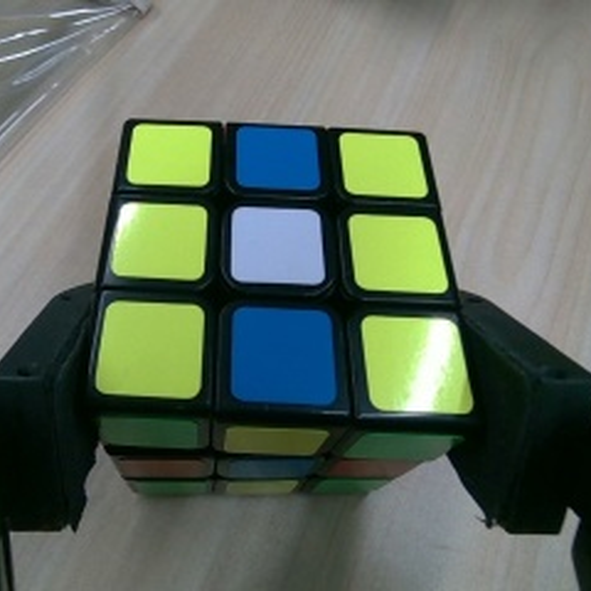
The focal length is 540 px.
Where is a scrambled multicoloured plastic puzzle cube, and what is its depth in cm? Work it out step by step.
Pixel: (279, 375)
Edges: (97, 307), (456, 307)
Size in pixels = 456 - 97 = 359 px
True size ≈ 5.1 cm
Distance from the camera = focal length · true size / size in pixels = 540 · 5.1 / 359 = 7.7 cm
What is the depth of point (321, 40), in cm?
20.0
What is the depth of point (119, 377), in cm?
7.0
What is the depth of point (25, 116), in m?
0.179
